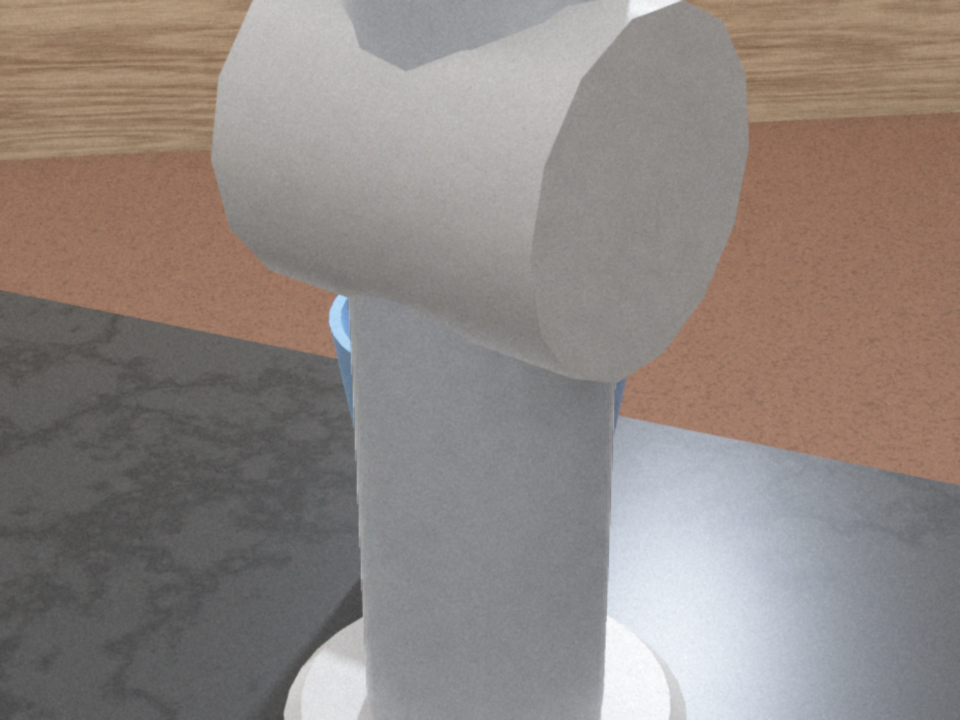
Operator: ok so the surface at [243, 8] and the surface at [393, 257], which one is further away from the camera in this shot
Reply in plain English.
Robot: The surface at [243, 8].
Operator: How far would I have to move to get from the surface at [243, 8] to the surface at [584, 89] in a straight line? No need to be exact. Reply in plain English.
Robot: Looks like 301 cm.
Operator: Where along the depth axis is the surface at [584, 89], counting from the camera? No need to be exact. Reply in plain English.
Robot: I'd say 27 cm.
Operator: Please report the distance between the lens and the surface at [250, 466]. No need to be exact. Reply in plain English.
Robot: It's 52 cm away.
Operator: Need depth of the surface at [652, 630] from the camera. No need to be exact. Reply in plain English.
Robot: 45 cm from the camera.
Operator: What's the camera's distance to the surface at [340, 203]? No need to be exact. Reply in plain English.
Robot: Roughly 29 cm.
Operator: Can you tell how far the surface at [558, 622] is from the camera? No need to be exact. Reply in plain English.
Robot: That's 34 cm.
